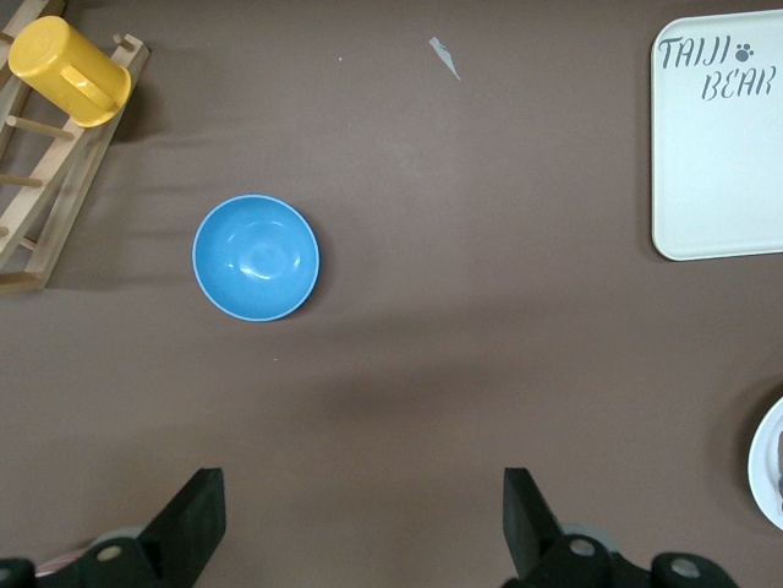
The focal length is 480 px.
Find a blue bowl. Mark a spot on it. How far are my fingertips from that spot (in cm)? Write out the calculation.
Where the fingertips would meet: pixel (365, 478), depth ≈ 16.4 cm
Blue bowl: pixel (253, 245), depth ≈ 53.8 cm
Forward = object depth - fingertip depth = 53.8 - 16.4 = 37.4 cm
Right of the fingertips ≈ -15.1 cm
Down from the fingertips ≈ -12.3 cm
Total distance = sqrt(forward^2 + right^2 + down^2) = sqrt(37.4^2 + (-15.1)^2 + (-12.3)^2) = 42.2 cm
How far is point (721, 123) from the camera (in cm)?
53.6
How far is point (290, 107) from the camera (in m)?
0.528
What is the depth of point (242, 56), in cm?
52.0
